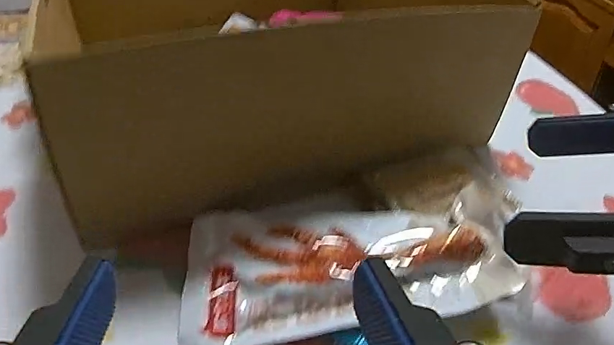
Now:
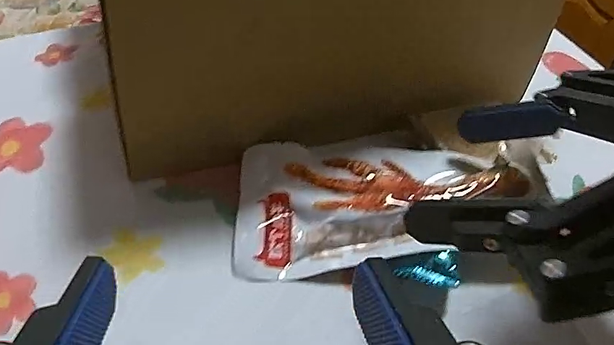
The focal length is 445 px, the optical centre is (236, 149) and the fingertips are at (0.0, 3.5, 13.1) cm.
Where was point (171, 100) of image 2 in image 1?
[113, 181]
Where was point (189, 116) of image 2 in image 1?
[132, 193]
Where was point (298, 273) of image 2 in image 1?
[242, 344]
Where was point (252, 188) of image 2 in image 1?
[198, 259]
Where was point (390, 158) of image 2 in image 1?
[338, 223]
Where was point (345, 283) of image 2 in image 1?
out of view
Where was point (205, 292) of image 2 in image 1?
out of view
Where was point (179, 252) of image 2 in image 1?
[127, 324]
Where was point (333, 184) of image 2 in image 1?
[277, 255]
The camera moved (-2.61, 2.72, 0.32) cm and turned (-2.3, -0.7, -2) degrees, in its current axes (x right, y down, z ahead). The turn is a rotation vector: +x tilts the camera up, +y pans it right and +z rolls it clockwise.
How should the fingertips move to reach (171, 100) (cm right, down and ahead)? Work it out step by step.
Match in image 1: (113, 181)
Lens distortion: small
Without the rotation = (113, 181) rotated by (2.3, 0.7, 2) degrees = (118, 159)
Shift in y = 159 - 100 = 59 px
Pixels from centre = 159 - 149 = 10 px
Depth = (focal length * move down - pixels from centre * move ahead) / shift = (445 * 2.72 - 10 * 0.32) / 59 = (1210.4 - 3.2) / 59 = 1207.2 / 59 = 20.5 cm
Right of the camera = (x - centre x) * depth / focal length = (171 - 236) * 20.5 / 445 = -3.0 cm
Down from the camera = (y - centre y) * depth / focal length = (100 - 149) * 20.5 / 445 = -2.3 cm
From the fingertips = (right, down, depth) - fingertips = (-3.0, -2.3, 20.5) - (0.0, 3.5, 13.1) = (-3.0, -5.8, 7.4) cm
Between the fingers? no
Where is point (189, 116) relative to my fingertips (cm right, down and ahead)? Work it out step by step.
Match in image 1: (132, 193)
Lens distortion: small
Without the rotation = (132, 193) rotated by (2.3, 0.7, 2) degrees = (137, 171)
Shift in y = 171 - 116 = 55 px
Pixels from centre = 171 - 149 = 22 px
Depth = (focal length * move down - pixels from centre * move ahead) / shift = (445 * 2.72 - 22 * 0.32) / 55 = (1210.4 - 7.04) / 55 = 1203.36 / 55 = 21.9 cm
Right of the camera = (x - centre x) * depth / focal length = (189 - 236) * 21.9 / 445 = -2.3 cm
Down from the camera = (y - centre y) * depth / focal length = (116 - 149) * 21.9 / 445 = -1.6 cm
From the fingertips = (right, down, depth) - fingertips = (-2.3, -1.6, 21.9) - (0.0, 3.5, 13.1) = (-2.3, -5.1, 8.8) cm
Between the fingers? no
